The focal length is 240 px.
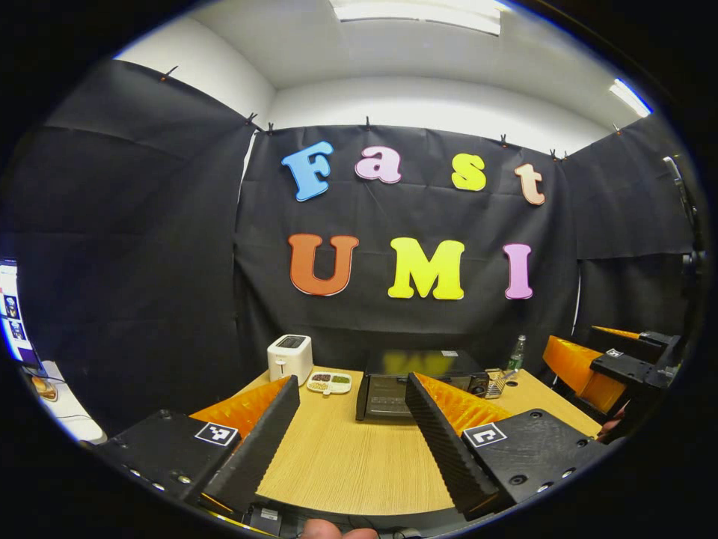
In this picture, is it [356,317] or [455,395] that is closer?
[455,395]

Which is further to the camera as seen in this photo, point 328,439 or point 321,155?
point 321,155

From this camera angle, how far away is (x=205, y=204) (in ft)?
2.48

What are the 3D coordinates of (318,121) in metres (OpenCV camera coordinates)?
(-0.225, -0.949, 1.095)

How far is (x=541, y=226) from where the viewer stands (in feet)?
2.95

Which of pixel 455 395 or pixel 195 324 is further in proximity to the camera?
pixel 195 324

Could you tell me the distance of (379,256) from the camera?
1020 millimetres

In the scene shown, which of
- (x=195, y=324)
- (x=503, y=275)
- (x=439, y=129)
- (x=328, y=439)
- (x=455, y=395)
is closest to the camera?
(x=455, y=395)

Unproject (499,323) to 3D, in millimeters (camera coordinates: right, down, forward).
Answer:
(630, 269, 916)

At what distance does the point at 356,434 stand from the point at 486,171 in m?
1.36

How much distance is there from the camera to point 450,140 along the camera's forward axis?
1.03m

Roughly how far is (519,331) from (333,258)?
939mm

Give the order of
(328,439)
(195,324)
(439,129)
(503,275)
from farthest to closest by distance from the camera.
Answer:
(439,129), (503,275), (195,324), (328,439)

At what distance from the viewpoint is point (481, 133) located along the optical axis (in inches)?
42.10

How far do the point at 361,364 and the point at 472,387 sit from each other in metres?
0.57

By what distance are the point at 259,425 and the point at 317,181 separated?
1107 mm

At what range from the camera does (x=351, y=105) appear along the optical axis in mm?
1124

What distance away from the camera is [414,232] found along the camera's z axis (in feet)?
3.37

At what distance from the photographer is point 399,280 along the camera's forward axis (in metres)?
1.01

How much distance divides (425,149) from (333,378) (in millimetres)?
1224

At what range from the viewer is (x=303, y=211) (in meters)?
1.02

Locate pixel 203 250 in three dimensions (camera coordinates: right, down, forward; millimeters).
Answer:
(-587, -86, 766)

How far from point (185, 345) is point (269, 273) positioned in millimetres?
497
